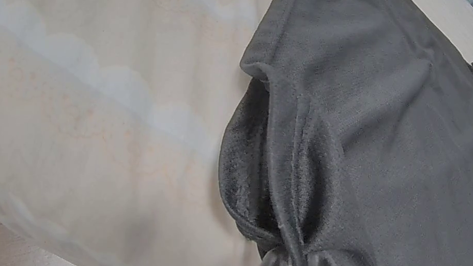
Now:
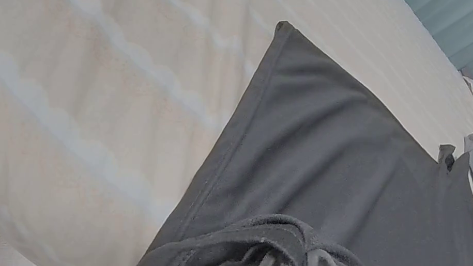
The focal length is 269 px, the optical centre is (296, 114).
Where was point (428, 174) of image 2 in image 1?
[469, 93]
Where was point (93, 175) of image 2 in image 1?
[63, 78]
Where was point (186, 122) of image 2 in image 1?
[192, 11]
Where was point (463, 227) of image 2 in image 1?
out of view
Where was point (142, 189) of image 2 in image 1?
[135, 91]
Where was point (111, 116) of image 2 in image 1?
[89, 6]
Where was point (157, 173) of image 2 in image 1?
[157, 71]
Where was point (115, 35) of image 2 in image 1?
out of view
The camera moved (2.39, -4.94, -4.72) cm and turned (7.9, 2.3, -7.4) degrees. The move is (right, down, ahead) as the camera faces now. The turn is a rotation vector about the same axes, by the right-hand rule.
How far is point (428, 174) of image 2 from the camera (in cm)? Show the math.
Same point in image 1: (469, 93)
Lens distortion: too large to triangulate
Estimated depth ≈ 42.0 cm
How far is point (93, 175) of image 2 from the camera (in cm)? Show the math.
Same point in image 1: (63, 78)
Lens distortion: too large to triangulate
Estimated depth ≈ 12.9 cm
